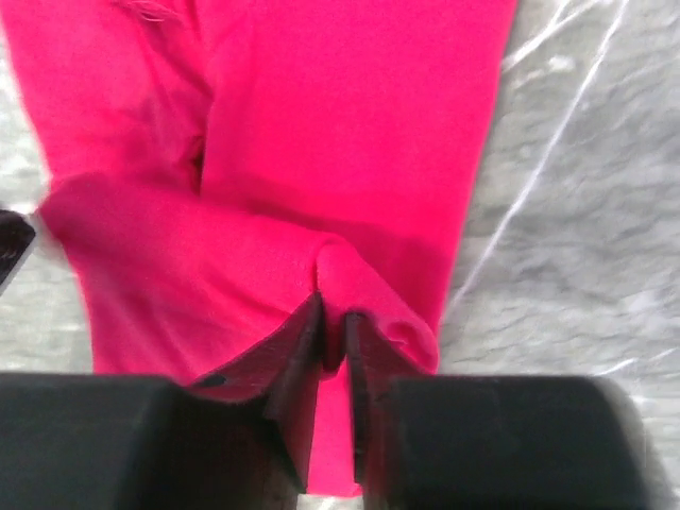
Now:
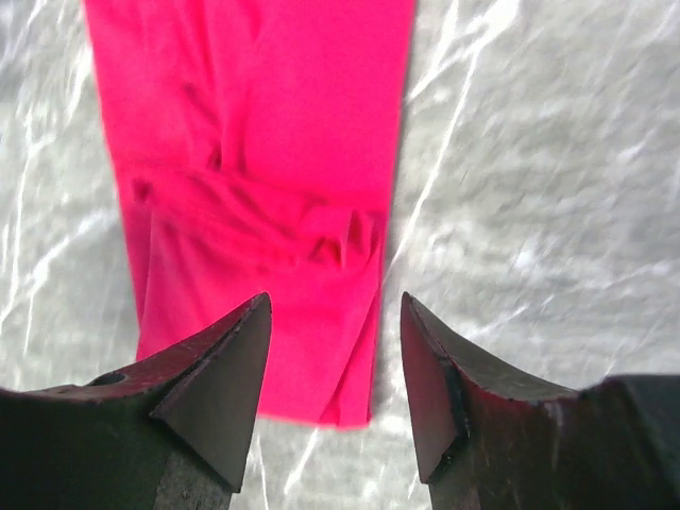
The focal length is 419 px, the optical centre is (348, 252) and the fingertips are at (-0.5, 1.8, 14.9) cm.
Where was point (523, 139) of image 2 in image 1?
[675, 138]
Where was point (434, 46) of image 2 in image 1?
out of view
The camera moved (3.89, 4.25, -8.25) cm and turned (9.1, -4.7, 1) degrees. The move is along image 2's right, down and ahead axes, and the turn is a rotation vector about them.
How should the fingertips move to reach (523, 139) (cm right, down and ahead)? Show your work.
In image 1: (675, 138)
Lens distortion: small
Corrected for the turn = (675, 138) rotated by (-9.1, 4.7, -1) degrees = (721, 196)
Shift in x = 721 - 523 = 198 px
Pixels from centre = 721 - 348 = 373 px
Depth = (focal length * move right - pixels from centre * move ahead) / shift = (419 * 3.89 - 373 * (-8.25)) / 198 = (1629.91 - (-3077.25)) / 198 = 4707.16 / 198 = 23.8 cm
Right of the camera = (x - centre x) * depth / focal length = (523 - 348) * 23.8 / 419 = 9.9 cm
Down from the camera = (y - centre y) * depth / focal length = (139 - 252) * 23.8 / 419 = -6.4 cm
Offset = (right, down, depth) - fingertips = (9.9, -6.4, 23.8) - (-0.5, 1.8, 14.9) = (10.4, -8.2, 8.9) cm
Would closing now pinch that exact spot? no
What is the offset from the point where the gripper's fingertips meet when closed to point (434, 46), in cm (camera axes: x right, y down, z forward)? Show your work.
In image 1: out of view, so can't triangulate
Depth: about 23.8 cm
Right of the camera = (x - centre x) * depth / focal length = (434 - 348) * 23.8 / 419 = 4.9 cm
Down from the camera = (y - centre y) * depth / focal length = (46 - 252) * 23.8 / 419 = -11.7 cm
Offset = (right, down, depth) - fingertips = (4.9, -11.7, 23.8) - (-0.5, 1.8, 14.9) = (5.4, -13.5, 8.9) cm
Would closing now pinch that exact spot? no
